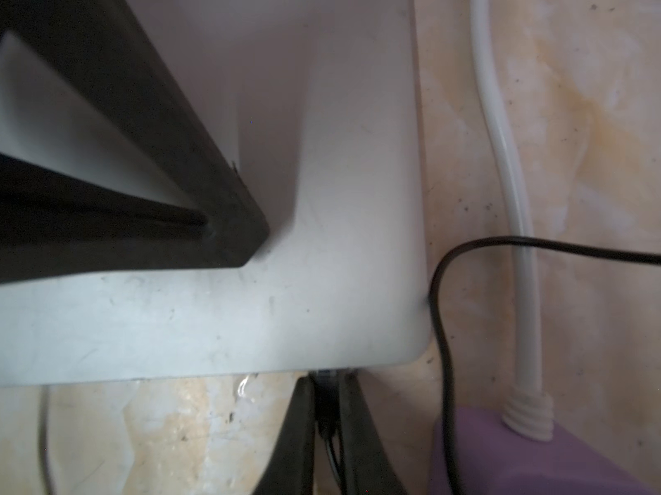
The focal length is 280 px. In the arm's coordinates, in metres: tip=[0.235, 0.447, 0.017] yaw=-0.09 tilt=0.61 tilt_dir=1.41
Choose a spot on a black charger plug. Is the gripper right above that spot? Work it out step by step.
Black charger plug: pixel (326, 404)
Where the gripper would land: (325, 401)
Error right in the image ≈ 0.001 m
Error up in the image ≈ -0.001 m
Image right, in the arm's axes = (cos(yaw), sin(yaw)) = (cos(-0.09), sin(-0.09)) = (0.996, -0.090)
Image up, in the arm's axes = (-sin(yaw), cos(yaw)) = (0.090, 0.996)
Move = error right * image right + error up * image up = 0.001 * (0.996, -0.090) + (-0.001) * (0.090, 0.996) = (0.001, -0.001) m
New position = tip + move = (0.235, 0.447) + (0.001, -0.001) = (0.236, 0.446) m
Distance to move = sqrt(0.001^2 + (-0.001)^2) = 0.001 m
Lined up (within 0.02 m)? 0.001 < 0.02, so yes
